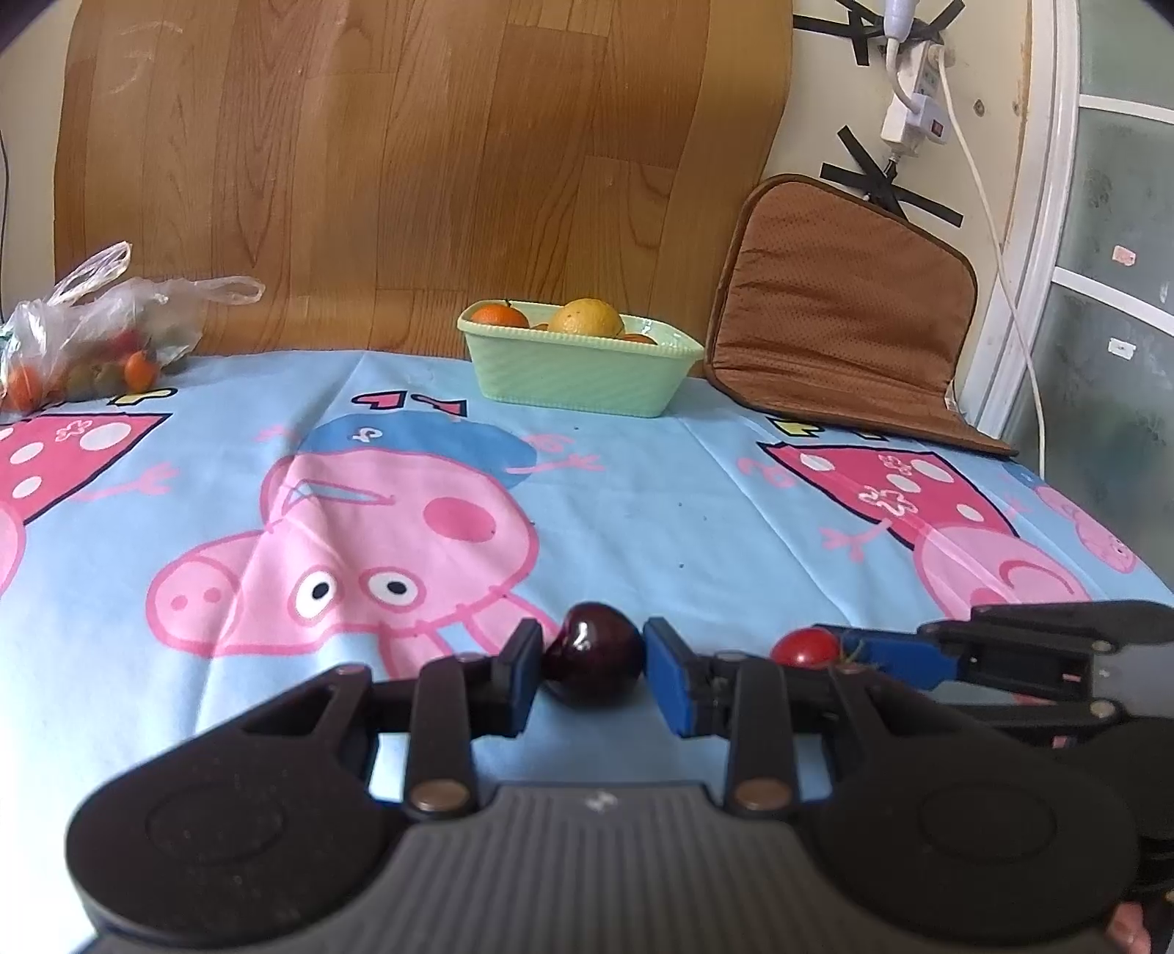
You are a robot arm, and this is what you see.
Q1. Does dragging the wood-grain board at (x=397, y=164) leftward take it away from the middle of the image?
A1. Yes

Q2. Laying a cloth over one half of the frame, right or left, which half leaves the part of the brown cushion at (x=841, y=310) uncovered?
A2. Left

